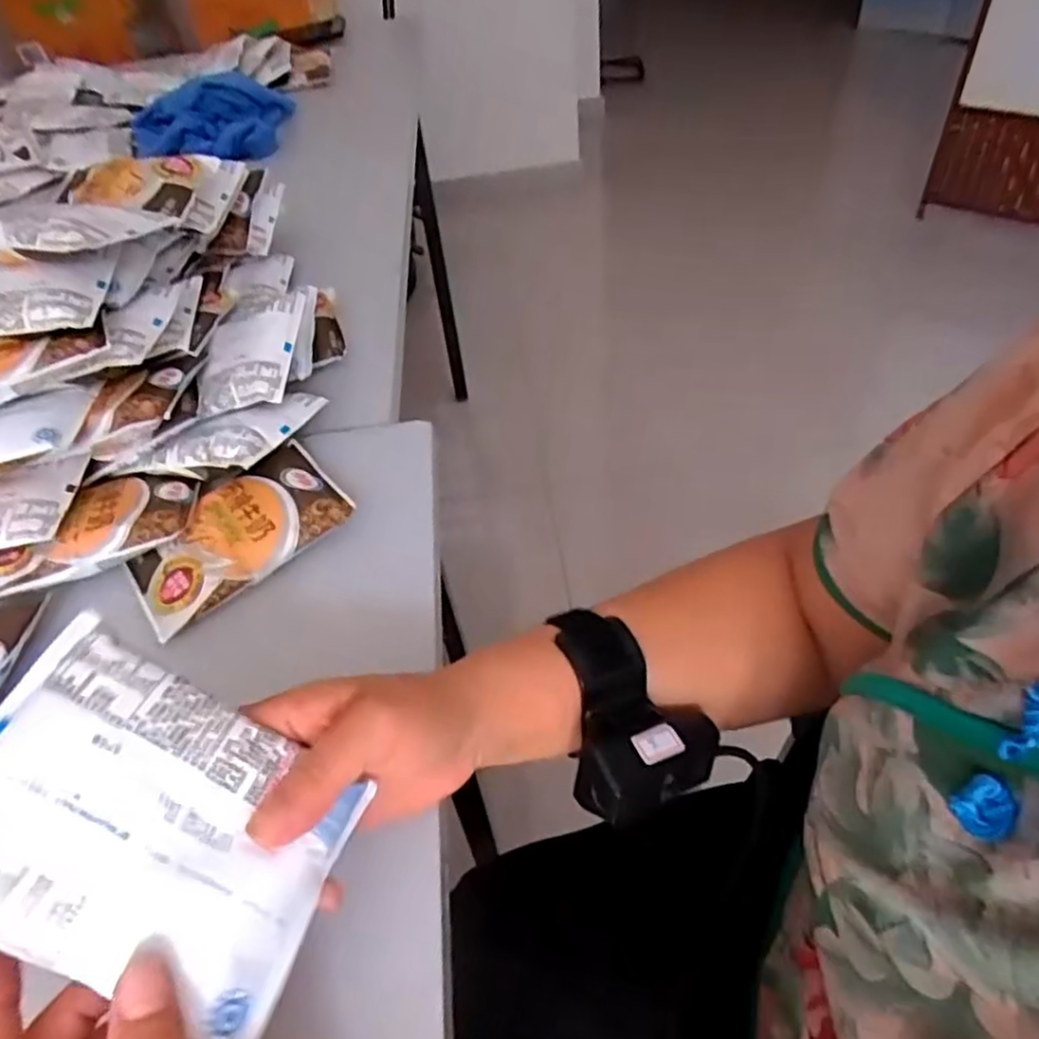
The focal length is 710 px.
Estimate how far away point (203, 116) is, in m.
0.904
